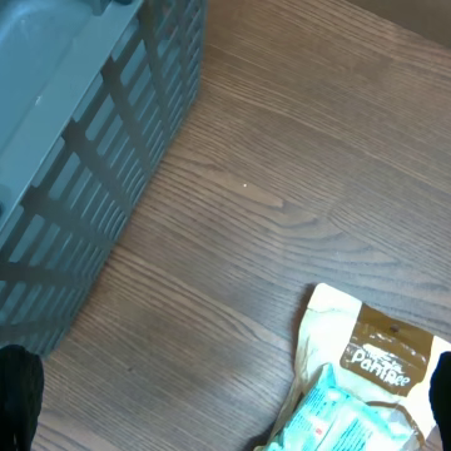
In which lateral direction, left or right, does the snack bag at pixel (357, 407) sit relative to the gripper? right
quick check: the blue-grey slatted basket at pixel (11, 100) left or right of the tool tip left
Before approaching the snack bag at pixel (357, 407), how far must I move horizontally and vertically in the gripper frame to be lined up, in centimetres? right 10.1 centimetres / down 20.1 centimetres
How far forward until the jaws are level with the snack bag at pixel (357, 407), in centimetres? about 15.7 centimetres
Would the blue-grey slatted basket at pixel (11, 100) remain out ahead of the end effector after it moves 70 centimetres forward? no
